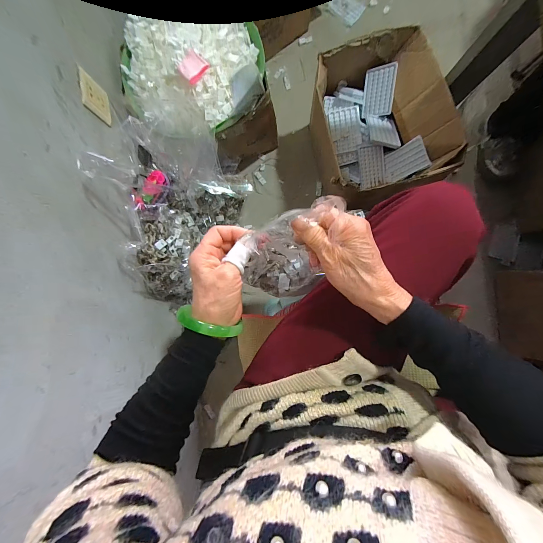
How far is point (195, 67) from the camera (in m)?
0.619
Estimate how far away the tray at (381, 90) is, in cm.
77.5
